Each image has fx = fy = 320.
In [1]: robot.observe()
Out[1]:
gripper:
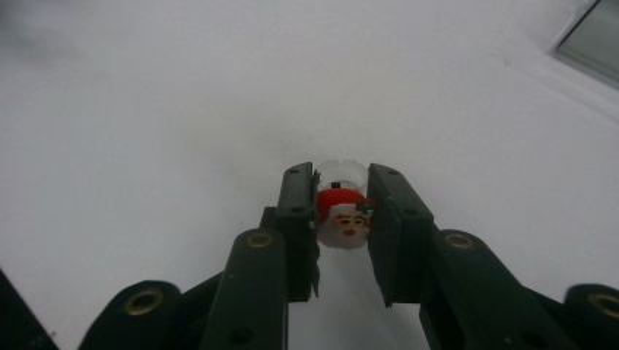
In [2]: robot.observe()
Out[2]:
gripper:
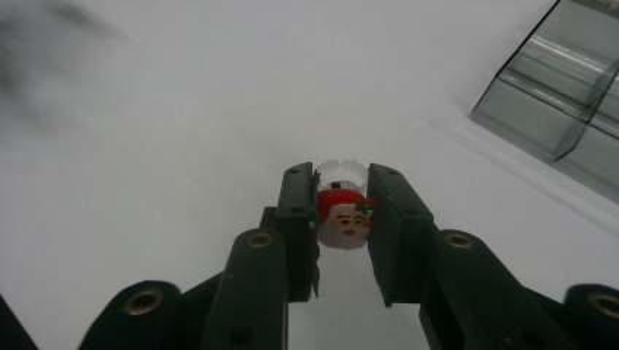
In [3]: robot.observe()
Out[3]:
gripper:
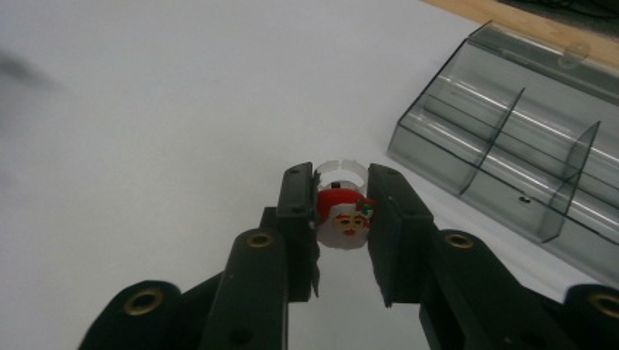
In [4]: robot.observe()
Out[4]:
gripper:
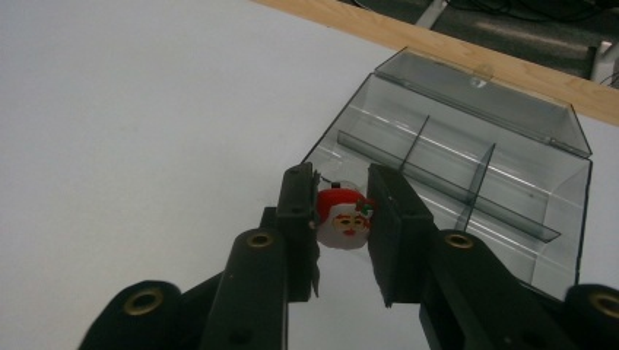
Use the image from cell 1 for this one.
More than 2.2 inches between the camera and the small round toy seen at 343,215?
Yes

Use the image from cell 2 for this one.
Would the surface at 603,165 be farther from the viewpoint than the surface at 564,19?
No

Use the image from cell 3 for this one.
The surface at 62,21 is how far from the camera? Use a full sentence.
The surface at 62,21 appears at a camera distance of 13.3 inches.

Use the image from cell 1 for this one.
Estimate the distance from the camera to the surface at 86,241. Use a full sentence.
Relative to the camera, the surface at 86,241 sits at a depth of 5.6 inches.

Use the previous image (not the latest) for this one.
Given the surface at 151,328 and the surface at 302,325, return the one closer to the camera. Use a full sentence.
Between the surface at 302,325 and the surface at 151,328, the nearer to the camera turns out to be the surface at 151,328.

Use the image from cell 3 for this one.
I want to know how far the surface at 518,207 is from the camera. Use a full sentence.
The surface at 518,207 sits 8.0 inches from the camera.

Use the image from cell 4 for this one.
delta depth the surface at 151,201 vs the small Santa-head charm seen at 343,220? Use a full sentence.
Relative to the camera, the surface at 151,201 is deeper than the small Santa-head charm seen at 343,220 by 6.4 inches.

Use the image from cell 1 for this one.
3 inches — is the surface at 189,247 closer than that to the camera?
No

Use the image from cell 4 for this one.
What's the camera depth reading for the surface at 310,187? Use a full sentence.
The picture puts the surface at 310,187 at a depth of 3.6 inches.

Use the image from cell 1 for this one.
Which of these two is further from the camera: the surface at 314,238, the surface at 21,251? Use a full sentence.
Depth comparison of the surface at 314,238 and the surface at 21,251: the farther is the surface at 21,251.

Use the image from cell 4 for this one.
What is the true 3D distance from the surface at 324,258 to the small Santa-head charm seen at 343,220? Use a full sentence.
The real-world distance between the surface at 324,258 and the small Santa-head charm seen at 343,220 is approximately 5.9 inches.

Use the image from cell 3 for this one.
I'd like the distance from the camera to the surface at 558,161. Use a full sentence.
The estimated depth of the surface at 558,161 from the camera is 9.8 inches.

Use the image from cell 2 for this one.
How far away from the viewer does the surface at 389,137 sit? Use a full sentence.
The surface at 389,137 is at a depth of 9.0 inches.

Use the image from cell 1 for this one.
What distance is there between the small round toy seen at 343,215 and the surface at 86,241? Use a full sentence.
The real-world distance between the small round toy seen at 343,215 and the surface at 86,241 is approximately 4.8 inches.

